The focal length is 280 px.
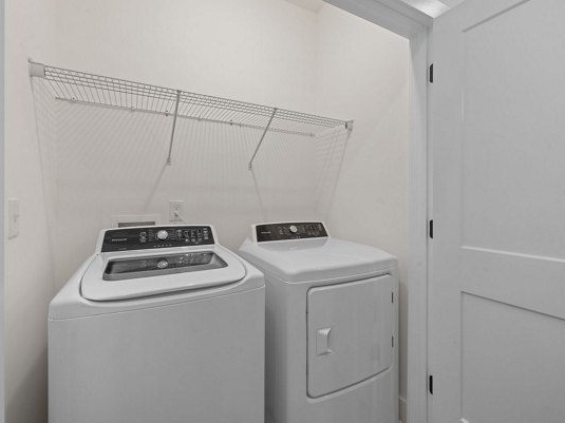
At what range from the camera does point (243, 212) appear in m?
2.20

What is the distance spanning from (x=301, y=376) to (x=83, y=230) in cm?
152

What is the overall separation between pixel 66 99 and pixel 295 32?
6.04 feet

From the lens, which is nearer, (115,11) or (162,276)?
(162,276)

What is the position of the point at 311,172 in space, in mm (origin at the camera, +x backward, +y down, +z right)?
(-2516, -354, 259)

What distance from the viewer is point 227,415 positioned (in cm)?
109

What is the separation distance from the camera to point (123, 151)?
181cm

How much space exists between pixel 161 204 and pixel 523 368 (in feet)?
6.86

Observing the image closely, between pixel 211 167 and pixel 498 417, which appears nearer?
pixel 498 417

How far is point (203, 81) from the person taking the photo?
2041 millimetres

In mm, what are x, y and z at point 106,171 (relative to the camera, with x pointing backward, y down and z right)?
(-1766, -254, -1117)

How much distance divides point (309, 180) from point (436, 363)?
1.62 m

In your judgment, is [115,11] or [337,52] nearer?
[115,11]

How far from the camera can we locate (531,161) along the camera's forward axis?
107cm

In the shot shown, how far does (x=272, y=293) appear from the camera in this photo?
143cm

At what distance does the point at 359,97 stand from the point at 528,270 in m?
1.51

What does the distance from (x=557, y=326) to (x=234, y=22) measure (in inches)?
103

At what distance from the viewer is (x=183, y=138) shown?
78.3 inches

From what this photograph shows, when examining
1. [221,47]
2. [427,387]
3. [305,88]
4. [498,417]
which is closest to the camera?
[498,417]

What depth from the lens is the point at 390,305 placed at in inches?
60.3

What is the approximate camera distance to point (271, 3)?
2.31 metres

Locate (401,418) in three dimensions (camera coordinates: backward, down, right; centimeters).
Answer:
(-168, 126, 73)

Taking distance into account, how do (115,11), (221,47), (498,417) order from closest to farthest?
(498,417)
(115,11)
(221,47)
